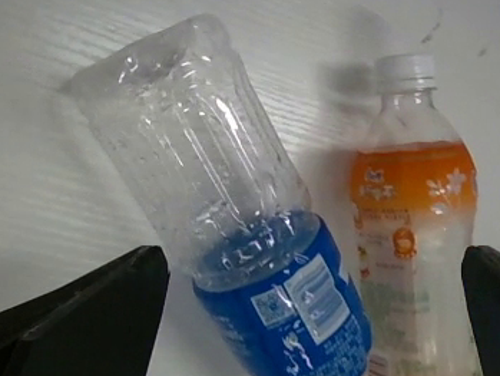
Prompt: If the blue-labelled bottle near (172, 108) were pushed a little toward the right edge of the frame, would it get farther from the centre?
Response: No.

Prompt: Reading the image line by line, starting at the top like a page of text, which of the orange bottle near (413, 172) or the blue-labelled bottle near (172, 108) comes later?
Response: The orange bottle.

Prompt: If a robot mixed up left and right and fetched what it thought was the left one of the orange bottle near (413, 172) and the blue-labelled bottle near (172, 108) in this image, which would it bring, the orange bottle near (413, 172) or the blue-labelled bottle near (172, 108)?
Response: The orange bottle.

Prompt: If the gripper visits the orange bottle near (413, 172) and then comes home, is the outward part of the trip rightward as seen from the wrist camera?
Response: Yes.

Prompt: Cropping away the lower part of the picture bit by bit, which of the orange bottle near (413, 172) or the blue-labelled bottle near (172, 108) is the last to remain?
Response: The blue-labelled bottle.

